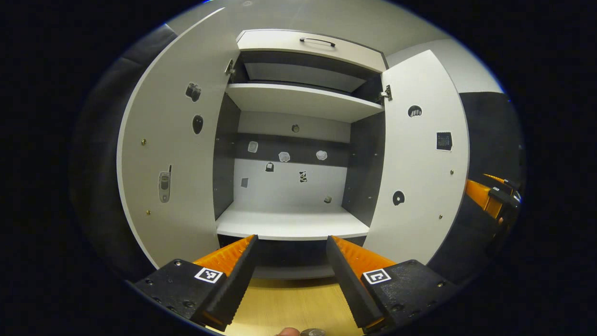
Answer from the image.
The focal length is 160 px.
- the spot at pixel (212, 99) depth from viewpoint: 25.6 cm.
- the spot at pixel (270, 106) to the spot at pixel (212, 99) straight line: 29.2 cm.
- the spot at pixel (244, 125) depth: 59.6 cm.
